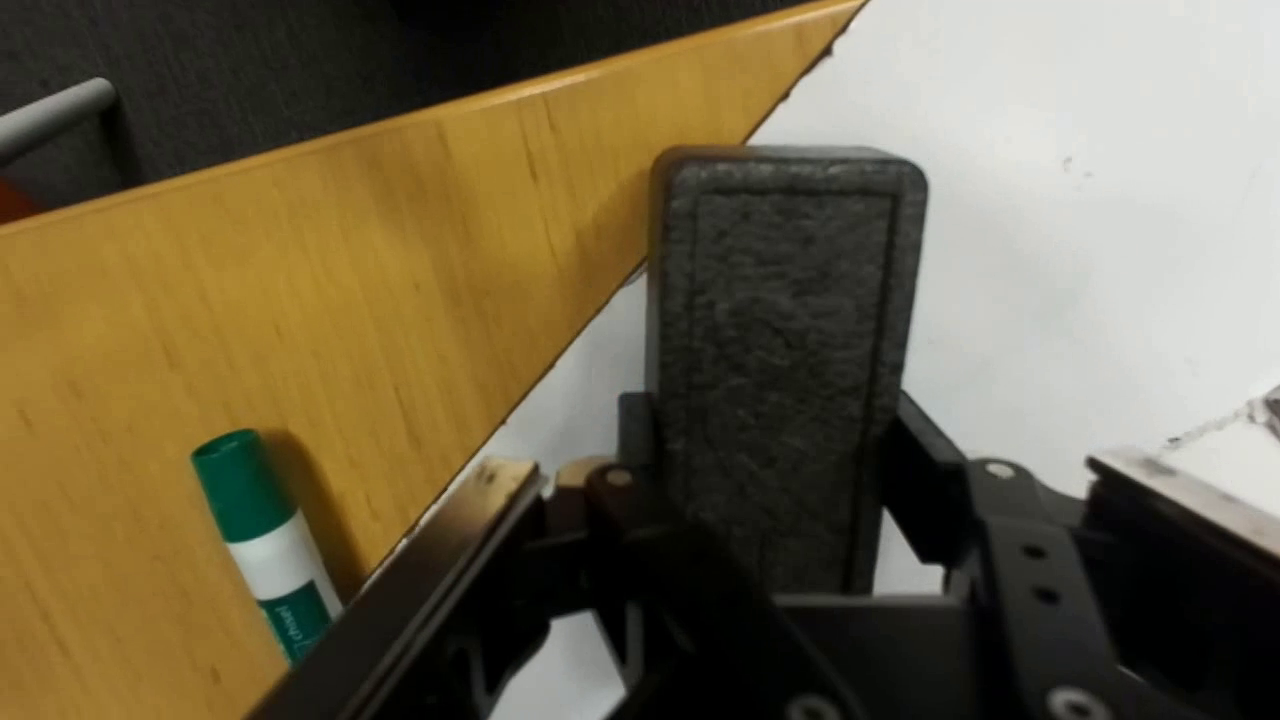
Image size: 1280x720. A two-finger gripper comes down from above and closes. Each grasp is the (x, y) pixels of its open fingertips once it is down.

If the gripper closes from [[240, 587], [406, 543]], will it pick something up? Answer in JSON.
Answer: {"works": true}

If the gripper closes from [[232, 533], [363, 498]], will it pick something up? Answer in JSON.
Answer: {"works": true}

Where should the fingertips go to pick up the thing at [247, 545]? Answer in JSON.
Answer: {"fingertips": [[213, 401], [347, 624]]}

